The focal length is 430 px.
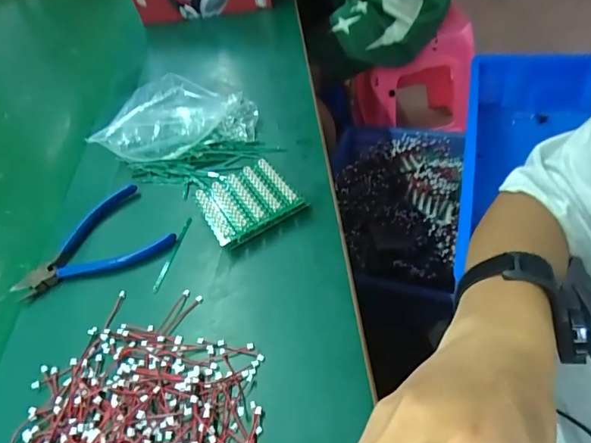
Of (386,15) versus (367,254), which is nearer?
(367,254)

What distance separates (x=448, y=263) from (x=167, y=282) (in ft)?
2.098

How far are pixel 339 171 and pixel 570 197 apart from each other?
708 millimetres

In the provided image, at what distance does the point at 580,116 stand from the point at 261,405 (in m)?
1.065

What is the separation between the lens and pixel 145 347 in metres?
0.352

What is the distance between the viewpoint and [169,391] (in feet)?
1.055

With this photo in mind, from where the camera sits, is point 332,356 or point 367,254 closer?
point 332,356

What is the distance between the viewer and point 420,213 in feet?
2.898

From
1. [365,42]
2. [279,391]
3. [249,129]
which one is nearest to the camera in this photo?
[279,391]

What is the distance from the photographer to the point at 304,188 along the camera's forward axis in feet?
1.468

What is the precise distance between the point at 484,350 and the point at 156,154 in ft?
1.392

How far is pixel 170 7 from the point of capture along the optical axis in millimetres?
812

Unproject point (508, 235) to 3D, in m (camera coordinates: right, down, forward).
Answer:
(0.183, 0.012, 0.349)

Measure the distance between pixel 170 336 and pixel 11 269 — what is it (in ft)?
0.702

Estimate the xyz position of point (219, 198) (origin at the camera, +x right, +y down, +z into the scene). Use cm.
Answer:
(-7.5, -2.3, 43.7)

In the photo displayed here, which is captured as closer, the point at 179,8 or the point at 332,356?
the point at 332,356

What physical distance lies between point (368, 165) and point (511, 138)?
37.6 centimetres

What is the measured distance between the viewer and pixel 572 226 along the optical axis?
0.308 meters

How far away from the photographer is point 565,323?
23.9 centimetres

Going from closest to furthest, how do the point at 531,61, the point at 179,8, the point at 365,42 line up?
the point at 179,8, the point at 531,61, the point at 365,42

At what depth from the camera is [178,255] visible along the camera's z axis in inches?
16.41

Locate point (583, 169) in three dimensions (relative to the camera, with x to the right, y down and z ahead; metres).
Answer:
(0.210, -0.038, 0.292)

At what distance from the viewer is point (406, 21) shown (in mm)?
1125
